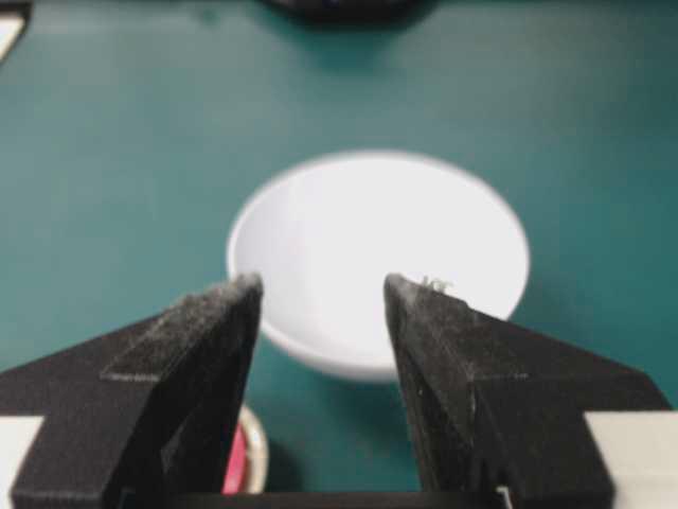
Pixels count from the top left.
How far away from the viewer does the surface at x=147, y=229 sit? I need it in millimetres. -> That's 479 mm.
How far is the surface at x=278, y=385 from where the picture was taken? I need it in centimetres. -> Roughly 38.7 cm from the viewpoint.
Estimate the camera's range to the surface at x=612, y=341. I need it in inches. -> 15.9 in or so.
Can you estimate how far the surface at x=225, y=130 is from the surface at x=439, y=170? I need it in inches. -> About 8.4 in apart.
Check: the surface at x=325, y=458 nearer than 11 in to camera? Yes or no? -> no
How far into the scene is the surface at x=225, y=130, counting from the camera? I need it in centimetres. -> Its depth is about 55.9 cm.
